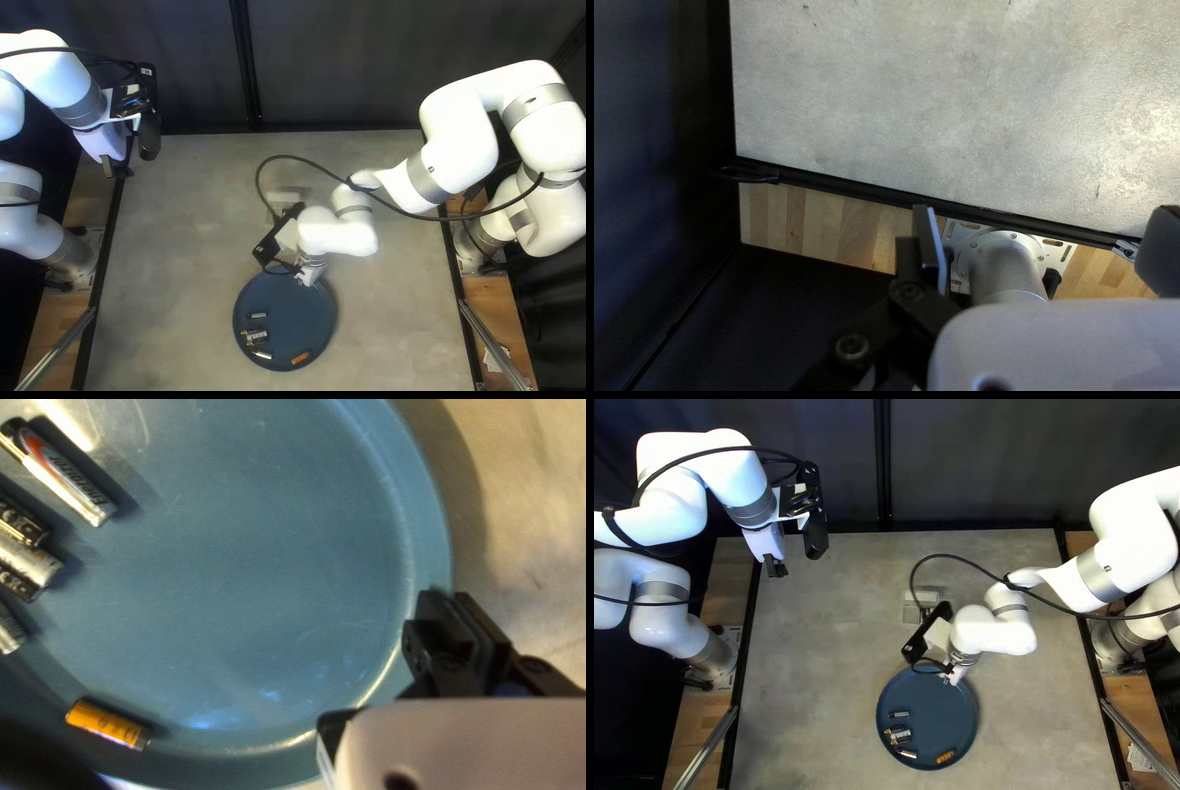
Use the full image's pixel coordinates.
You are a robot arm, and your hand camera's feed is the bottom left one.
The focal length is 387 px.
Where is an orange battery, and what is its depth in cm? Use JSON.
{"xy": [107, 724], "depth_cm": 22.5}
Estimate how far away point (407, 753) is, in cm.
6.8
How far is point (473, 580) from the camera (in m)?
0.172
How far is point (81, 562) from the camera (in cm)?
18.9
